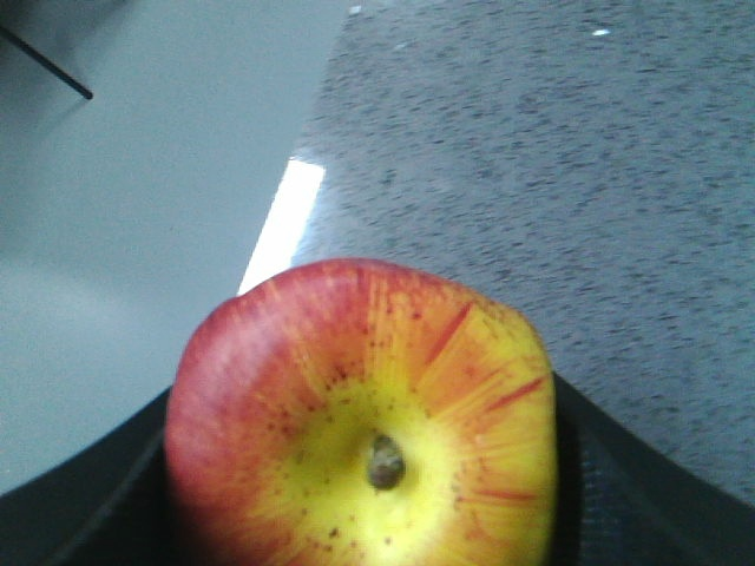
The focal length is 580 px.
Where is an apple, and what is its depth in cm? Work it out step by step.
Pixel: (362, 415)
Edges: (168, 412), (553, 412)
Size in pixels = 553 - 168 = 385 px
True size ≈ 5.5 cm
Depth = focal length × true size / size in pixels = 580 × 5.5 / 385 = 8.3 cm
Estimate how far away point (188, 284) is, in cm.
124.4
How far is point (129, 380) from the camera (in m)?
1.22
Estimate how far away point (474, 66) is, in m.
0.29
